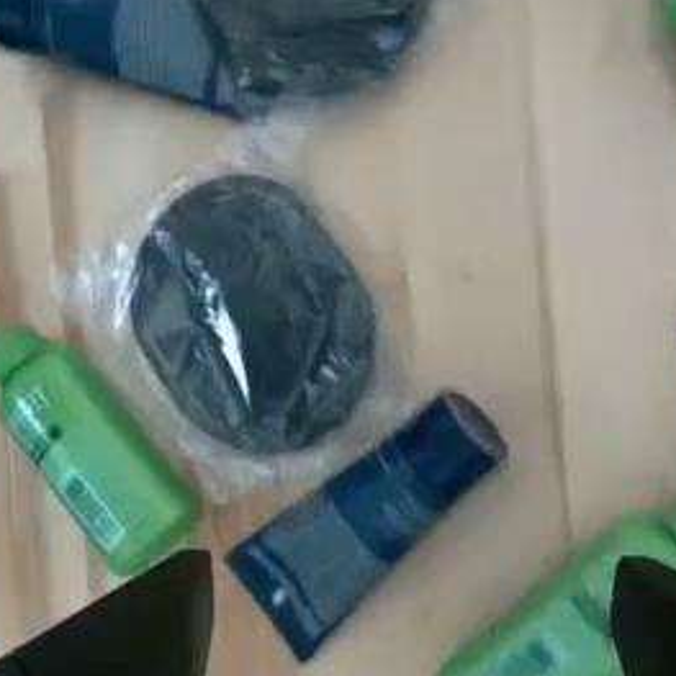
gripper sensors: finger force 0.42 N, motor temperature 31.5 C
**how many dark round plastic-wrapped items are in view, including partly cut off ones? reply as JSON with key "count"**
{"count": 2}

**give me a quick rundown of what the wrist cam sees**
Several items are lying on a pale wooden surface: green bottles, navy tubes and dark round things wrapped in clear plastic. Some of them are cut off by the edges of the view. Black gripper fingers show at the bottom left and bottom right.

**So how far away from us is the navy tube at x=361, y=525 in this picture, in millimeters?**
From the viewpoint of this photo, the navy tube at x=361, y=525 is 258 millimeters away.

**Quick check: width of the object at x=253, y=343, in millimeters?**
A gripper closing on the object at x=253, y=343 needs an opening of about 77 millimeters.

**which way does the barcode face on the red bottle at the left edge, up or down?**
The bottle at the left edge is green, not red, and its barcode faces up toward the camera.

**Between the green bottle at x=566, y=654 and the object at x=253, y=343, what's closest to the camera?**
Checking the green bottle at x=566, y=654 against the object at x=253, y=343, the one with less depth is the green bottle.

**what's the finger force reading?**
0.42 N

